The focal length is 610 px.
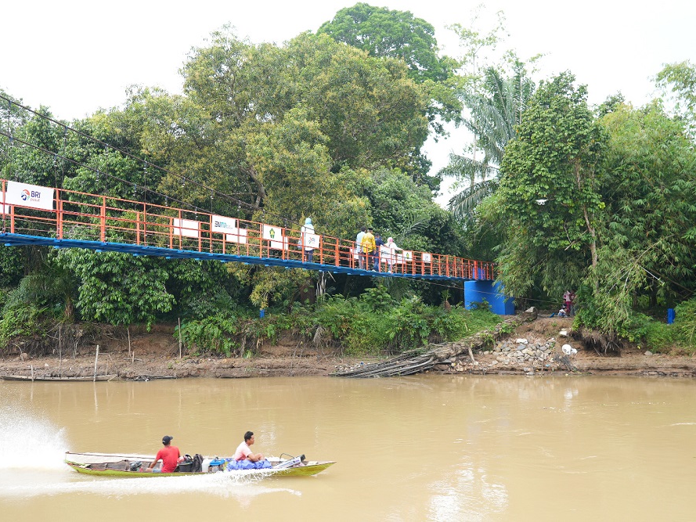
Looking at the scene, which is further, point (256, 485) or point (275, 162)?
point (275, 162)

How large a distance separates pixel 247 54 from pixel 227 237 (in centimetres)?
731

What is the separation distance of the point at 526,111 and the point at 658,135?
12.5 ft

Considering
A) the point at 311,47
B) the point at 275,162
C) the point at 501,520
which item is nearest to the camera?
the point at 501,520

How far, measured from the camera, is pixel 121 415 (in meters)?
13.5

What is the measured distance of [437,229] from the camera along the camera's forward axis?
79.0 ft

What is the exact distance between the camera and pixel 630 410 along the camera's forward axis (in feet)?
42.5

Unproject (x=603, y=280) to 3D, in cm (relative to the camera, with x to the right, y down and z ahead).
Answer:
(740, 57, 1767)

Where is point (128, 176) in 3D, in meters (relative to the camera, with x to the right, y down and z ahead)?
(-7.04, -2.71, 19.54)

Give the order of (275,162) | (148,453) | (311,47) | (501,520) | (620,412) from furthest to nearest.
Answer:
(311,47) → (275,162) → (620,412) → (148,453) → (501,520)

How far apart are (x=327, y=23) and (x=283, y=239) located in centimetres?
2587

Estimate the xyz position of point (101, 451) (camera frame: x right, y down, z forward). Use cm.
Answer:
(-421, 326, 1042)

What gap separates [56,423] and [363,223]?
12.0 m

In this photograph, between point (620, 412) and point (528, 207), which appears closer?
point (620, 412)

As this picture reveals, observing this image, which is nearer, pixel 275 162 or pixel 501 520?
pixel 501 520

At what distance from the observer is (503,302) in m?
23.3

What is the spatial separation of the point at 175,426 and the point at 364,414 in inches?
156

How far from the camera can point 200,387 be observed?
1704cm

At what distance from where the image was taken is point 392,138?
80.9ft

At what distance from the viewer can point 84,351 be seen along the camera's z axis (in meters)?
19.7

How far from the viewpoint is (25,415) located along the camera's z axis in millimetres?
13436

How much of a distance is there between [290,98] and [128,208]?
6462mm

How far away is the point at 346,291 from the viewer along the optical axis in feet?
78.4
